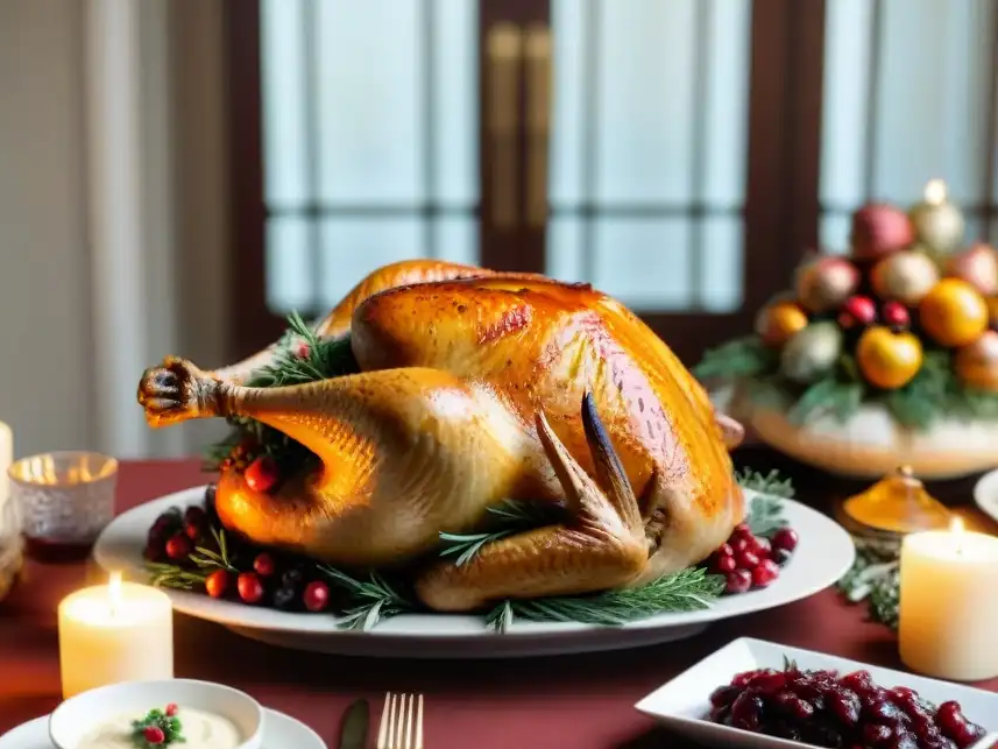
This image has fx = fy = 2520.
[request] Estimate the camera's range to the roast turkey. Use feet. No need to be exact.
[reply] 5 feet
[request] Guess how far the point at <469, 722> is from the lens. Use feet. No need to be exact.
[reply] 5 feet
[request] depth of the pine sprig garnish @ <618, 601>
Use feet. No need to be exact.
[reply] 5 feet
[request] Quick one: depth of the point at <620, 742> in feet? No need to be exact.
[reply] 5 feet
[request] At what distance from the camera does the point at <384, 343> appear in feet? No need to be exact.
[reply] 6 feet
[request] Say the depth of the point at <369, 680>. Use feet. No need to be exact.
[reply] 5 feet
